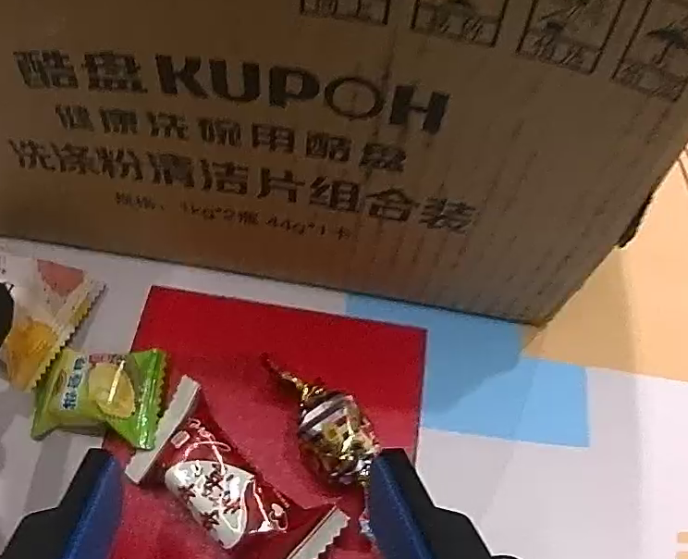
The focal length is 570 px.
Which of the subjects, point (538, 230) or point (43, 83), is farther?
point (538, 230)

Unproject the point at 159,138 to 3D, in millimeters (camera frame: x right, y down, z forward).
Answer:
(-46, -37, 138)

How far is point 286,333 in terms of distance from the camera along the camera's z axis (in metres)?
0.187

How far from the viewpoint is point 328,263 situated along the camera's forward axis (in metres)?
0.179

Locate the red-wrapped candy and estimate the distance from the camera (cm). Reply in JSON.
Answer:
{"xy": [238, 503], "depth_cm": 13.7}

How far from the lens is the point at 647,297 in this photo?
21.3 centimetres

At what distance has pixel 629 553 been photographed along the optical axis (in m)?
0.157

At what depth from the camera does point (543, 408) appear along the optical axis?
182 millimetres

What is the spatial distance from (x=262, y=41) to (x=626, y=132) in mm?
82

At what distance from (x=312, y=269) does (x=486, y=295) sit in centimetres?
5.8

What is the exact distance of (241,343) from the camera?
0.183 m

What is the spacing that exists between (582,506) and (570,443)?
22 millimetres

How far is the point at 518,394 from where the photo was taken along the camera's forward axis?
0.604ft

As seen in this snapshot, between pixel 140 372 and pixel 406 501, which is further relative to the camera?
pixel 140 372

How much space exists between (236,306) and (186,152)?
65 millimetres

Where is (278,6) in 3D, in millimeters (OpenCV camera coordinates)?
(-11, -53, 101)

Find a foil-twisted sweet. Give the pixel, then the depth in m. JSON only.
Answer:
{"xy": [330, 425], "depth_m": 0.154}

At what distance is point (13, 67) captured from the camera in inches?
4.60

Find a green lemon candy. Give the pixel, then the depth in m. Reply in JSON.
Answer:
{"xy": [104, 397], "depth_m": 0.153}
